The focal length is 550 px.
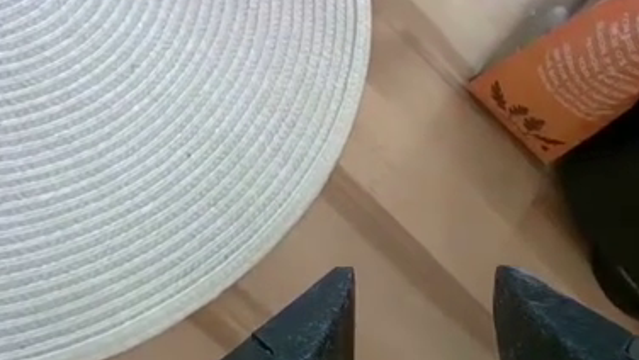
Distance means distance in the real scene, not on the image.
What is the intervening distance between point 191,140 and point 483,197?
0.152m

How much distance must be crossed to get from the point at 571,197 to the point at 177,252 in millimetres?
207

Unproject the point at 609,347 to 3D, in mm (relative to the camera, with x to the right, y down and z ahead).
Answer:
(38, 22, 67)

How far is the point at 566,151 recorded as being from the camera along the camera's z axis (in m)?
0.288

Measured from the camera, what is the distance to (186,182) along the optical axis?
0.824 ft

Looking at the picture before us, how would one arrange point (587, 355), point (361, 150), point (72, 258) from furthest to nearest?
1. point (361, 150)
2. point (72, 258)
3. point (587, 355)

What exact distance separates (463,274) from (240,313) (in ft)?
0.373

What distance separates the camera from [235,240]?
0.250 m

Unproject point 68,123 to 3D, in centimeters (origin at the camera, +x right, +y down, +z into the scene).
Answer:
(-10.3, -2.3, 24.5)

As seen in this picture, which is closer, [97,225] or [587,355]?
[587,355]

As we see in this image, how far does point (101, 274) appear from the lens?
233 millimetres

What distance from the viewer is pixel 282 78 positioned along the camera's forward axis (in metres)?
0.276

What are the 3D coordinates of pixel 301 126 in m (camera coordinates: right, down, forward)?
(-0.008, -0.026, 0.272)

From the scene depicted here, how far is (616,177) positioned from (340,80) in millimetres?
146

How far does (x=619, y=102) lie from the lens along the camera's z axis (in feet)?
0.755

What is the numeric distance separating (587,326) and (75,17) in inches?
9.82

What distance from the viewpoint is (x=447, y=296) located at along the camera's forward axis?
0.274 m

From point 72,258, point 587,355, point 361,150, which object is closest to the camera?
point 587,355

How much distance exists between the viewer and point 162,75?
0.855ft

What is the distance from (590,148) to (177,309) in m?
0.213

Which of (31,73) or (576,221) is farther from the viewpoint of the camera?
(576,221)

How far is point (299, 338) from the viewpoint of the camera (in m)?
0.075
